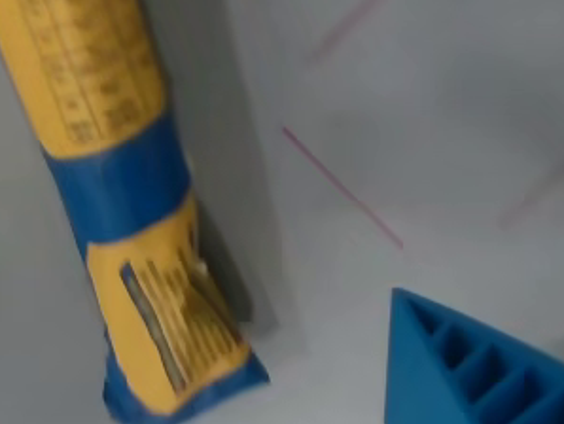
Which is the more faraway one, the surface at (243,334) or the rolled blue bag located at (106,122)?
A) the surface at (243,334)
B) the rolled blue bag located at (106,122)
A) the surface at (243,334)

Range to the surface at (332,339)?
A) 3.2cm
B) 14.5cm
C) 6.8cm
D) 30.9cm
D) 30.9cm

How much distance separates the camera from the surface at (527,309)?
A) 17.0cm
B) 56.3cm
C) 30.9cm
C) 30.9cm

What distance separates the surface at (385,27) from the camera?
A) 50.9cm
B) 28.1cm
B) 28.1cm

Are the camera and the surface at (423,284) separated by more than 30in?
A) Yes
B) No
B) No

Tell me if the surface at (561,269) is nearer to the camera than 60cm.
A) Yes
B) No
A) Yes

